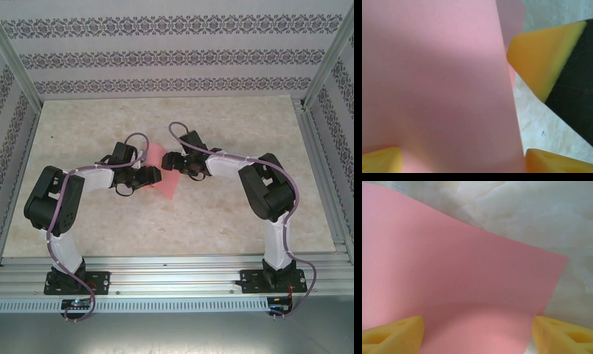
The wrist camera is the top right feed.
how far should the hand go to the side and up or down to be in front of the arched sheet at x=428, y=80
Give it in centimetres. Answer in a sentence.

Jog 2.1 cm to the left and 4.0 cm up.

How much more must the gripper move forward for its fingers to be level with the arched sheet at x=428, y=80? Give it in centimetres. Tell me briefly.

Roughly 2.0 cm.

